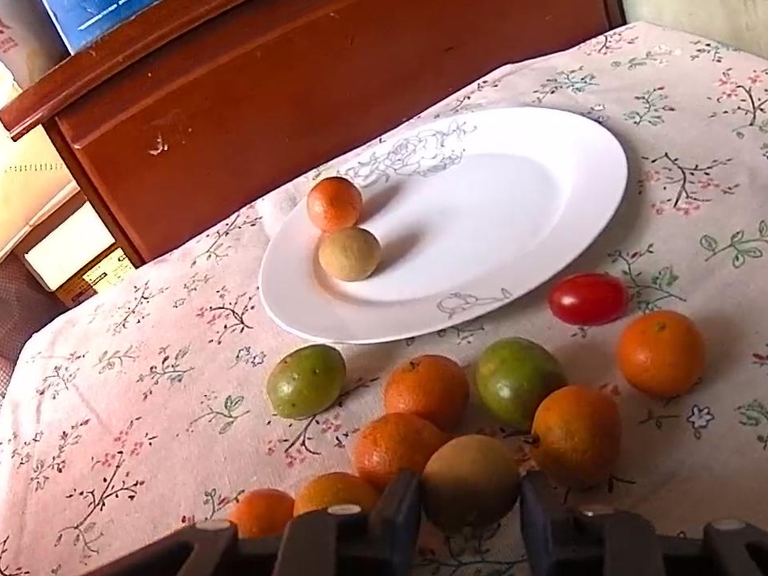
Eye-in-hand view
Width-wise, the orange at 661,348 comes in at 30mm.
Physically, the red cherry tomato at 580,300 is about 31mm in length.
A gripper closing on the red cherry tomato at 580,300 needs an opening of about 20mm.
Looking through the camera, the plate is about 316mm away.
